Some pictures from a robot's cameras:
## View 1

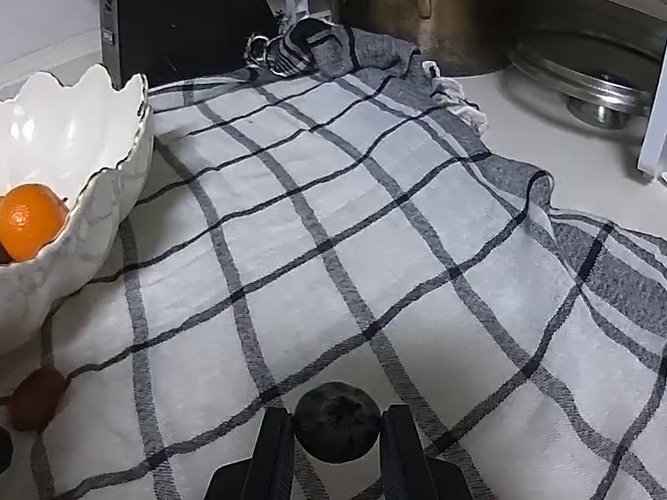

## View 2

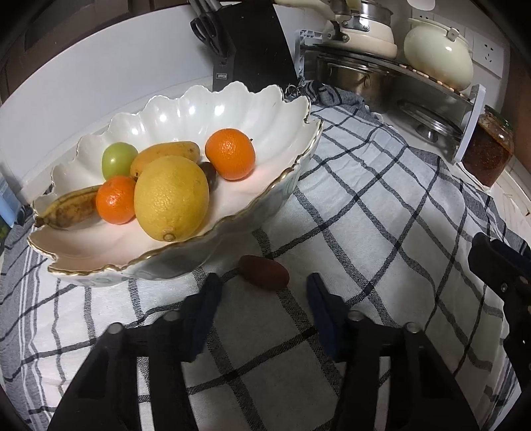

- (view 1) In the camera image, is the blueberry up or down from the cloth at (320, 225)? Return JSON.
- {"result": "down"}
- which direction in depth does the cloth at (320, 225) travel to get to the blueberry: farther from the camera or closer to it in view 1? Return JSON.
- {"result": "closer"}
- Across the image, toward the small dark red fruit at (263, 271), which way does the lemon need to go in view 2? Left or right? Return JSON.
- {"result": "right"}
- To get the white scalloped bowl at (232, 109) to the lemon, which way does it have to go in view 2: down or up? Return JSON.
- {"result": "down"}
